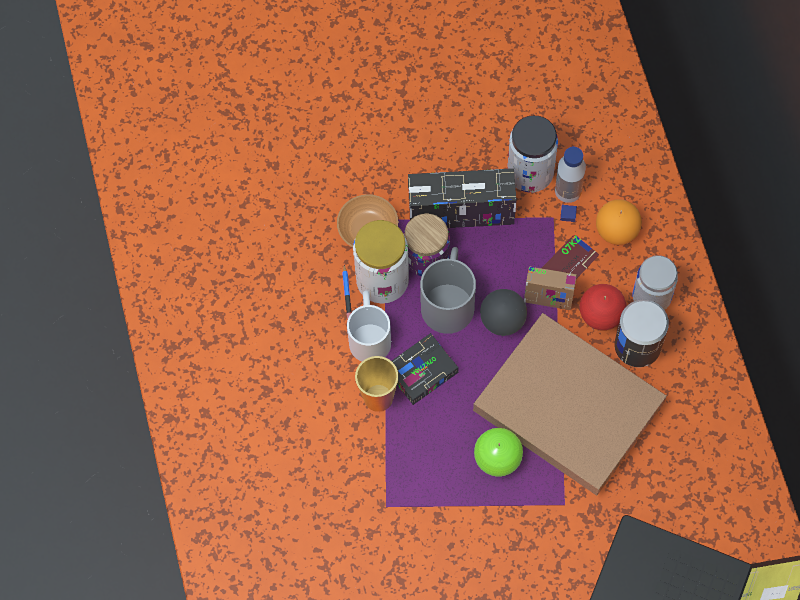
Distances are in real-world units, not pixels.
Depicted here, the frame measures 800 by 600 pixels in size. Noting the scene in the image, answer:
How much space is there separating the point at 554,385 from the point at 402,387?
0.773 ft

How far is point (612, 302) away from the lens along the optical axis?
117.53 inches

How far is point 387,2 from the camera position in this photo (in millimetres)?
3265

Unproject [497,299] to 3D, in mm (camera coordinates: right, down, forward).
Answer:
(152, -1, 2983)

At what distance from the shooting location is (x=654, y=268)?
2967 millimetres

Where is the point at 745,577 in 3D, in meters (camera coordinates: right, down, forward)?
(0.518, 0.416, 2.877)

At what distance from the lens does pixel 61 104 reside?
12.962ft

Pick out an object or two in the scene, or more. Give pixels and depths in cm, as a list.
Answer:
- jar (426, 242): 299.3 cm

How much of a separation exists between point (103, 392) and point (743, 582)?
1.40 metres

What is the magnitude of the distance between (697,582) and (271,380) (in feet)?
2.38

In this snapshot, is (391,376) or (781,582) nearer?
(781,582)

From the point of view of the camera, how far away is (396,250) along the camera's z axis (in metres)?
2.93

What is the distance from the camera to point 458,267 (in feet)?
9.81

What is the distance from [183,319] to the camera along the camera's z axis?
120.40 inches

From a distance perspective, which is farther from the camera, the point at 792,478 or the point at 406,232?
the point at 792,478

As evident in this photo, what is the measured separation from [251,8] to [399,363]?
27.62 inches

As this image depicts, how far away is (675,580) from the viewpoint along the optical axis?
287.6 cm

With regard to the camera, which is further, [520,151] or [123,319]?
[123,319]
